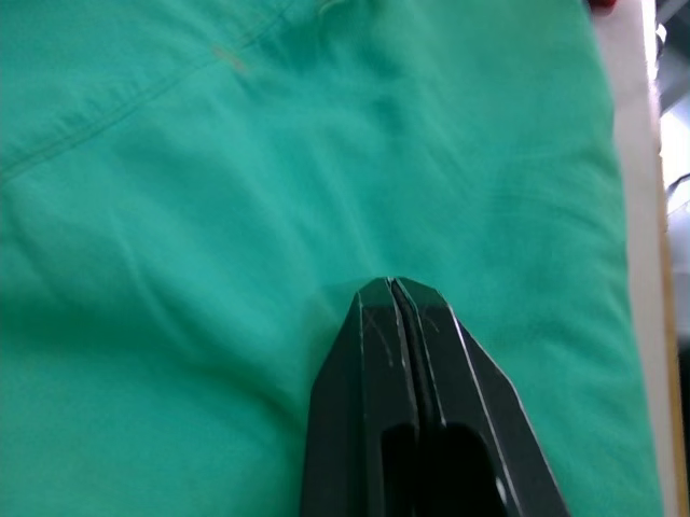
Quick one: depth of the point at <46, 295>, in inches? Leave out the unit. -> 2.9
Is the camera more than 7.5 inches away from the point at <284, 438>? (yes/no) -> No.
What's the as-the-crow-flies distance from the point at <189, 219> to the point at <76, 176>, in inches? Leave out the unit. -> 0.9
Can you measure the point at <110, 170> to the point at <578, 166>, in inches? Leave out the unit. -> 4.8
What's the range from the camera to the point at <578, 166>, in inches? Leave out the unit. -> 4.8
